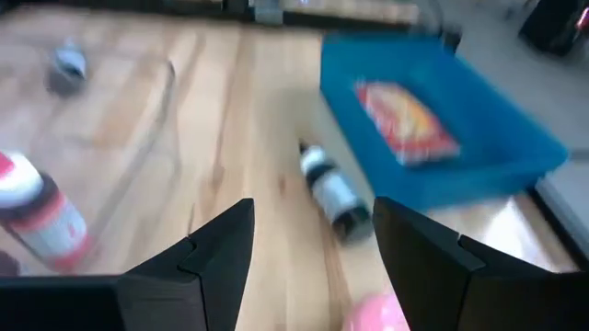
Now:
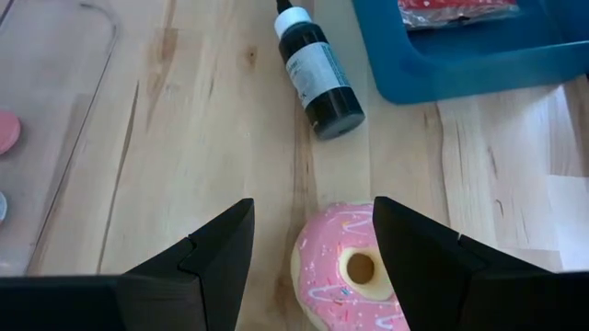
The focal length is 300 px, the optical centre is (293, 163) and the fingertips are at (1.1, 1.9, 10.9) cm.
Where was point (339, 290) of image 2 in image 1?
out of view
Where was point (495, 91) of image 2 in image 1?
[466, 203]
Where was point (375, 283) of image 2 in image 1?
out of view
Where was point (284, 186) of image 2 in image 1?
[320, 285]
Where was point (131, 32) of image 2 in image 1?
[188, 169]
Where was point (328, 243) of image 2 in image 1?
[369, 327]
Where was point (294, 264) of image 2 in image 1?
out of view
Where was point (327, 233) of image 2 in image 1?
[367, 319]
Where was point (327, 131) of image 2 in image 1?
[351, 236]
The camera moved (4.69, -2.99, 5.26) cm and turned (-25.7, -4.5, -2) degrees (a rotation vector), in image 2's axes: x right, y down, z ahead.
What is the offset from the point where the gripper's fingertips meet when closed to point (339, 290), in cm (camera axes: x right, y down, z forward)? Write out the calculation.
In image 1: out of view, so can't triangulate
Depth by eye ≈ 16.3 cm
Right of the camera = (x − centre x) × depth ÷ focal length = (339 − 293) × 16.3 ÷ 300 = 2.5 cm
Down from the camera = (y − centre y) × depth ÷ focal length = (290 − 163) × 16.3 ÷ 300 = 6.9 cm
From the fingertips = (right, down, depth) − fingertips = (2.5, 6.9, 16.3) − (1.1, 1.9, 10.9) = (1.4, 5.0, 5.4) cm
Would the fingertips close on that exact spot? no
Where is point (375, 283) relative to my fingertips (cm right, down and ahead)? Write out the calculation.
In image 1: out of view, so can't triangulate
Depth by eye ≈ 16.8 cm
Right of the camera = (x − centre x) × depth ÷ focal length = (375 − 293) × 16.8 ÷ 300 = 4.6 cm
Down from the camera = (y − centre y) × depth ÷ focal length = (283 − 163) × 16.8 ÷ 300 = 6.7 cm
From the fingertips = (right, down, depth) − fingertips = (4.6, 6.7, 16.8) − (1.1, 1.9, 10.9) = (3.5, 4.8, 5.9) cm
Would the fingertips close on that exact spot? no
